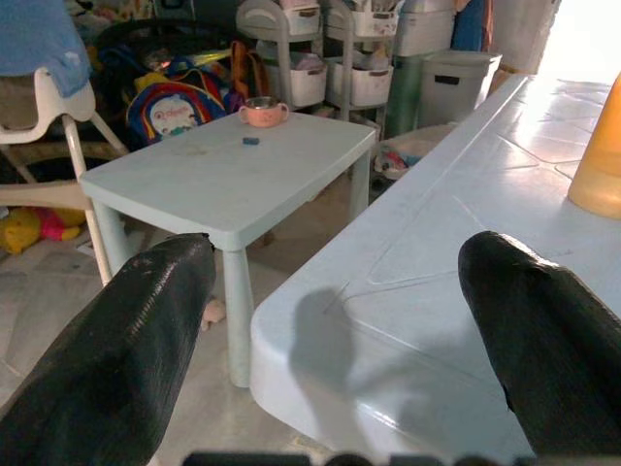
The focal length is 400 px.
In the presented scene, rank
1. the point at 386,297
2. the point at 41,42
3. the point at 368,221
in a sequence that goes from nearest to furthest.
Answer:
the point at 386,297, the point at 368,221, the point at 41,42

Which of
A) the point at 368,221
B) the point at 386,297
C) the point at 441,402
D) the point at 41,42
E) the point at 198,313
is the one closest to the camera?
the point at 198,313

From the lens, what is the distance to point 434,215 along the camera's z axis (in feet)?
0.848

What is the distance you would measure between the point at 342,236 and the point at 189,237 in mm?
145

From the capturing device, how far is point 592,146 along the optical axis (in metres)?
0.270

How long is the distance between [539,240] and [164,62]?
1.433m

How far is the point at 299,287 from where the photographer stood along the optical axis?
0.195 meters

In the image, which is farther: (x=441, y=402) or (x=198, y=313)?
(x=441, y=402)

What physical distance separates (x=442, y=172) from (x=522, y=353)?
0.264m

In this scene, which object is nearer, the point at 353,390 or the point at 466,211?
the point at 353,390

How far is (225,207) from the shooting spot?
77.9cm

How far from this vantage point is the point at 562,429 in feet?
0.220

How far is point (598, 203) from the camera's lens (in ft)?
0.877

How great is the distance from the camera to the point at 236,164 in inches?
37.26

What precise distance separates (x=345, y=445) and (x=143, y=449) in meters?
0.109

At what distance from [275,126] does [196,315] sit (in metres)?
1.143

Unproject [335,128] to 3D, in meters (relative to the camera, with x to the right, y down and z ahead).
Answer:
(0.065, -0.306, 1.173)

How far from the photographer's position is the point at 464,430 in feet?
0.450

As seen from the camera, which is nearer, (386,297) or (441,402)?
(441,402)

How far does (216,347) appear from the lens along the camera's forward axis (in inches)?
39.76

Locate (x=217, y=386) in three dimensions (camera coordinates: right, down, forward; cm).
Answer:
(-22.1, 35.9, 91.4)

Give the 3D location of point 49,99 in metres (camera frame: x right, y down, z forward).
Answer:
(-0.674, -0.339, 1.006)

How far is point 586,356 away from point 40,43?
1.358 meters
